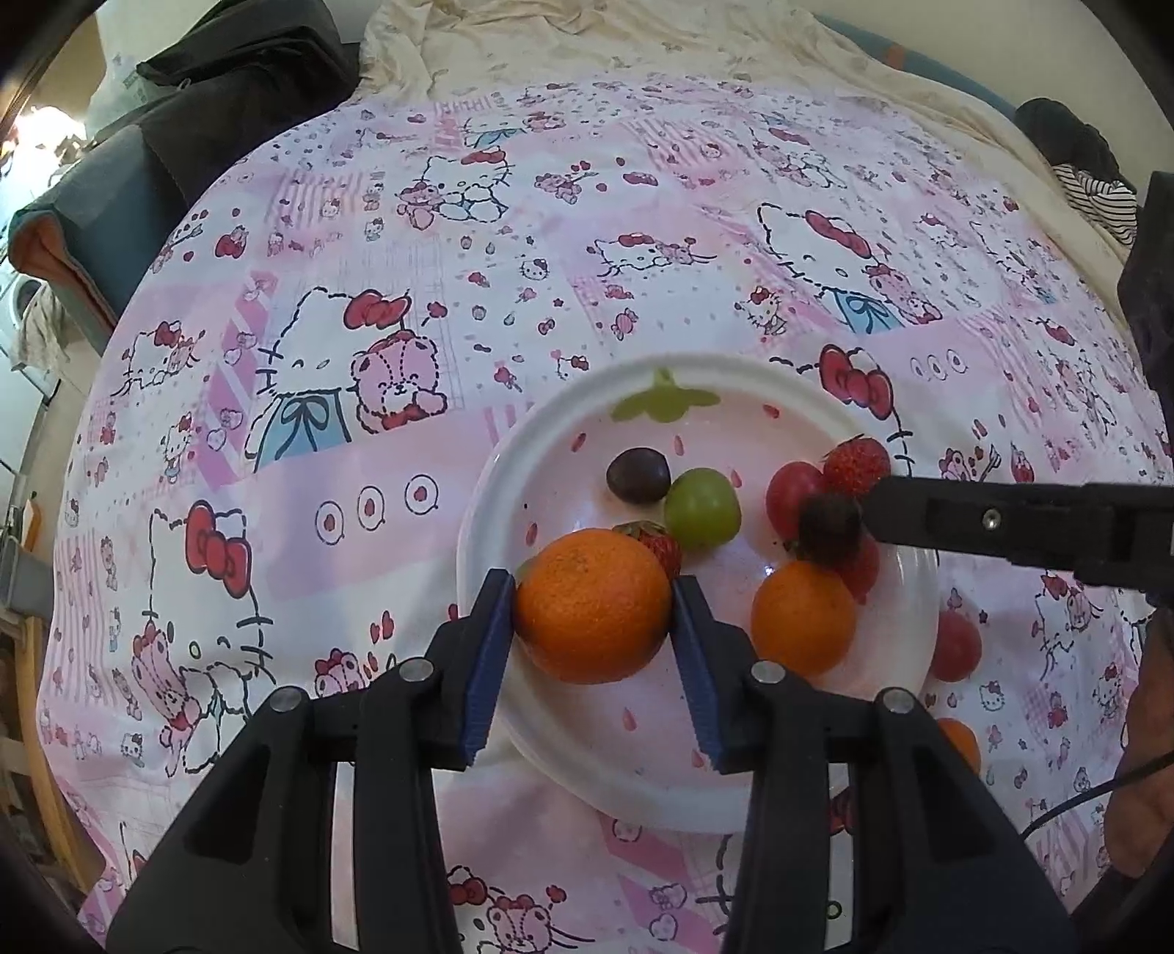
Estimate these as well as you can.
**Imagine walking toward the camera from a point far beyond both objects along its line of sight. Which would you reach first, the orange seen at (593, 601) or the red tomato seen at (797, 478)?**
the red tomato

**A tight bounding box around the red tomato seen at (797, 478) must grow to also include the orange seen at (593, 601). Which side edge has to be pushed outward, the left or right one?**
left

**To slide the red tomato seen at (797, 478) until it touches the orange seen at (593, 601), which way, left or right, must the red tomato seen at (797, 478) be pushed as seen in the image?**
left

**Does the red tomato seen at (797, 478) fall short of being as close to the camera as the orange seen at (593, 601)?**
yes

